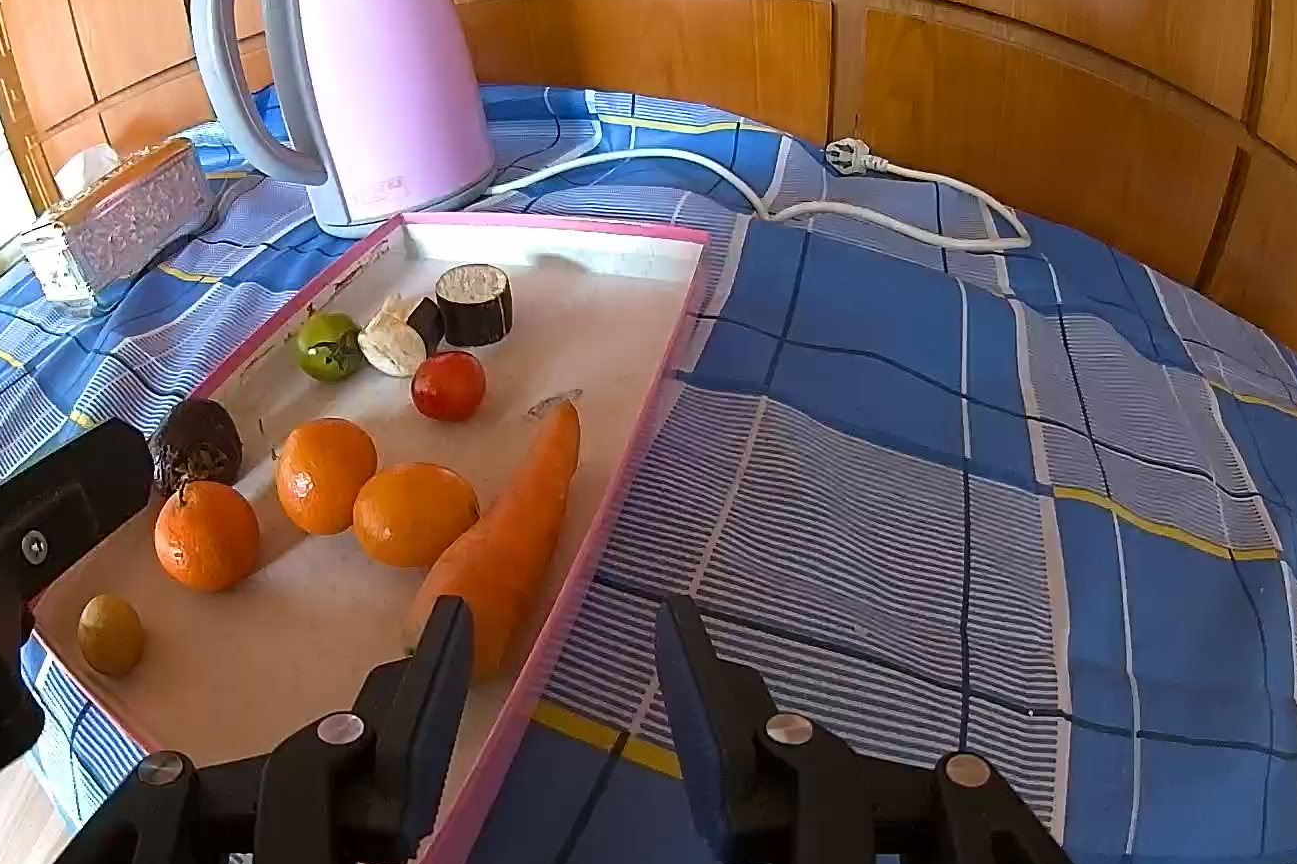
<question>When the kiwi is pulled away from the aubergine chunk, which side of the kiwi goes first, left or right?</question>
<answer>Left.</answer>
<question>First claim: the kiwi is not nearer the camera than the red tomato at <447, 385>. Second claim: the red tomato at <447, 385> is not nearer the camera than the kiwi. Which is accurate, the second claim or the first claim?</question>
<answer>The second claim.</answer>
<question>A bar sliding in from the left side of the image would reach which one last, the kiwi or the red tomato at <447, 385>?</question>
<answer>The red tomato.</answer>
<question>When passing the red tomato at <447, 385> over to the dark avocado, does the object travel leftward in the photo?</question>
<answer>Yes.</answer>
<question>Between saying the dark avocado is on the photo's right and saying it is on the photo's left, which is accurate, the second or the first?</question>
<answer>The second.</answer>
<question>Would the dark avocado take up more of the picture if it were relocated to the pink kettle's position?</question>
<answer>No.</answer>
